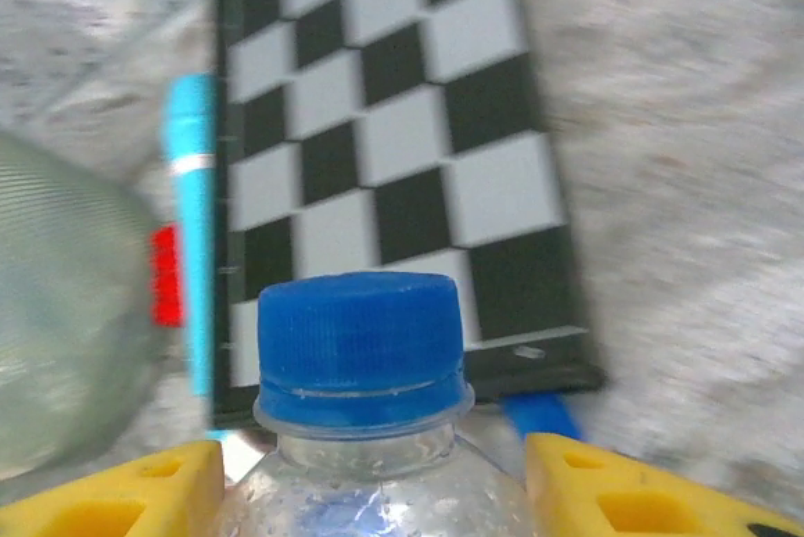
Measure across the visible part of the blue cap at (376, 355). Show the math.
Actual size ≈ 3.0 cm
Edge pixels: (259, 355), (462, 355)
Apparent size = 462 - 259 = 203 px
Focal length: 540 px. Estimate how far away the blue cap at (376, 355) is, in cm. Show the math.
Depth = focal length · actual size / apparent size = 540 · 3.0 / 203 = 8.0 cm
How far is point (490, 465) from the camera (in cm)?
8.3
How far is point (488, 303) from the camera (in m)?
0.21
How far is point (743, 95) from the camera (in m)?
0.21
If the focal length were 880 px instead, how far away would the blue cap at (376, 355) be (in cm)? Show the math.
Depth = focal length · actual size / apparent size = 880 · 3.0 / 203 = 13.0 cm
